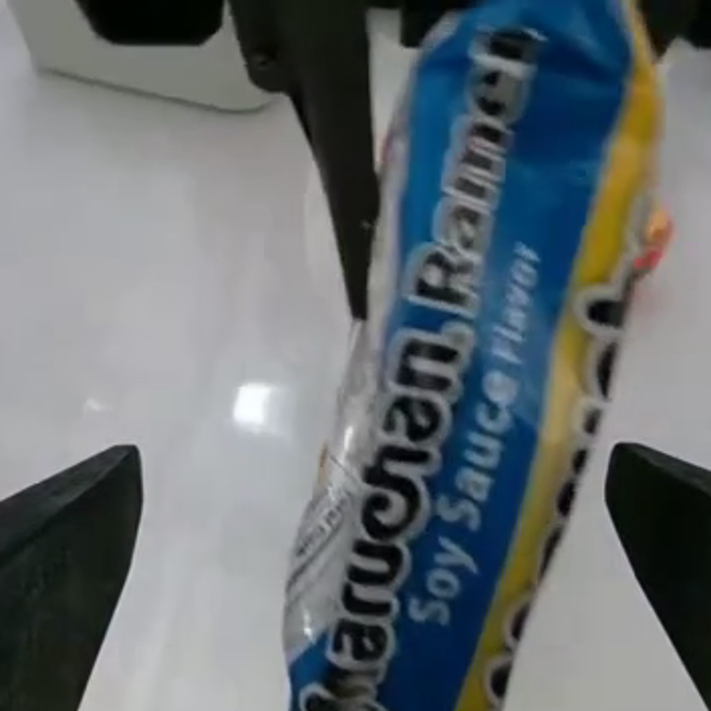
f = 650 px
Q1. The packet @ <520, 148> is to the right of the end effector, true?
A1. Yes.

